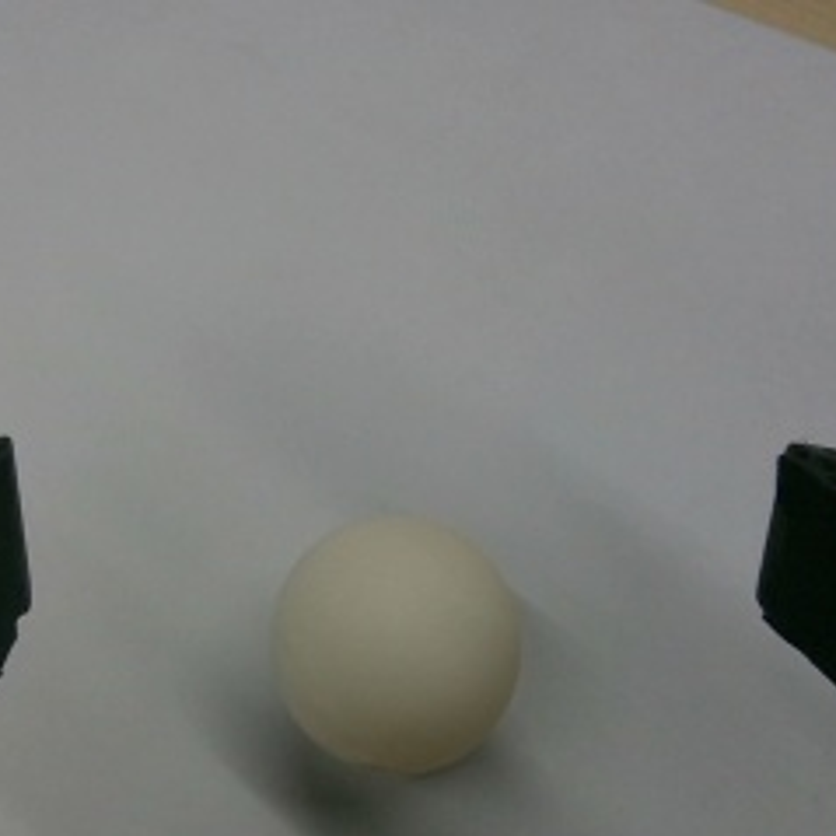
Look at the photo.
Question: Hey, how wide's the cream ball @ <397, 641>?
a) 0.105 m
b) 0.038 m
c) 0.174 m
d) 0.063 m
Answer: b

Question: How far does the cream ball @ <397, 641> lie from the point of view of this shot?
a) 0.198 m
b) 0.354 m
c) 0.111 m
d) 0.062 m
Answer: c

